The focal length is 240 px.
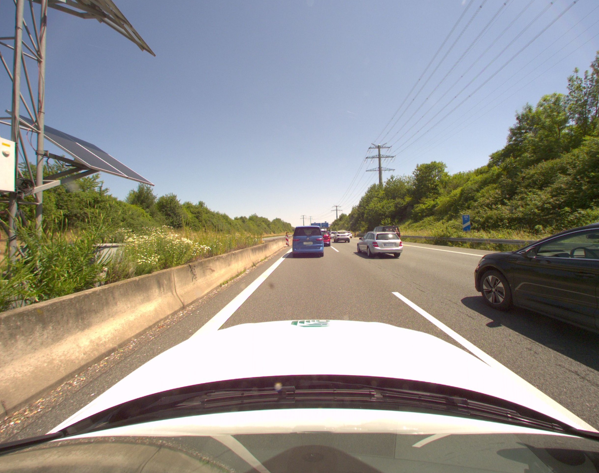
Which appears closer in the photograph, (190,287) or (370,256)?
(190,287)

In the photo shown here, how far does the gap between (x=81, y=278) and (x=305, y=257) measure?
11.2 metres

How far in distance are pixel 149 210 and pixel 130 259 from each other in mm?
45658

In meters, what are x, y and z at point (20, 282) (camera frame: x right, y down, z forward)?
(-2.88, 0.46, 2.59)

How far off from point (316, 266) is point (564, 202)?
677 inches

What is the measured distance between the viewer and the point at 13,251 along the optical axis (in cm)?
280

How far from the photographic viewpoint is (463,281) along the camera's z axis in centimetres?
661

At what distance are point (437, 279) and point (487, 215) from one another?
18.8 m

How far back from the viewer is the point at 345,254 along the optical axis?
48.8 ft

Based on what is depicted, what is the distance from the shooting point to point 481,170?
33.3 meters

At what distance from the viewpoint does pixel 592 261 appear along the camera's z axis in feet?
9.32

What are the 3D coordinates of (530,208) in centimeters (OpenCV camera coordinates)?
(1658, -201, 1647)

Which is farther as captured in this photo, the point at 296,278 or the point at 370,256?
the point at 370,256

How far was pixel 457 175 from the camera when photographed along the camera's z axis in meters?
39.3

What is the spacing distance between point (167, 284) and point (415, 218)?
4235 cm

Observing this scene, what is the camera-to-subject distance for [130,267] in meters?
4.04

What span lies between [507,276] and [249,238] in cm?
1102

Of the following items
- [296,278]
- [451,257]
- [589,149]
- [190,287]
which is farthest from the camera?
[589,149]

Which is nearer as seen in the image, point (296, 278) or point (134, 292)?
point (134, 292)

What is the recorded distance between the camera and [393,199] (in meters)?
57.6

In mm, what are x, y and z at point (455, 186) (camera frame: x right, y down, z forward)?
(24380, -7763, 36098)

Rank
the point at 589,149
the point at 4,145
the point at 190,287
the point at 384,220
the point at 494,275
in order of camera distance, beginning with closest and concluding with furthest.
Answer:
the point at 4,145 → the point at 494,275 → the point at 190,287 → the point at 589,149 → the point at 384,220

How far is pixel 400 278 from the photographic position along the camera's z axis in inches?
288
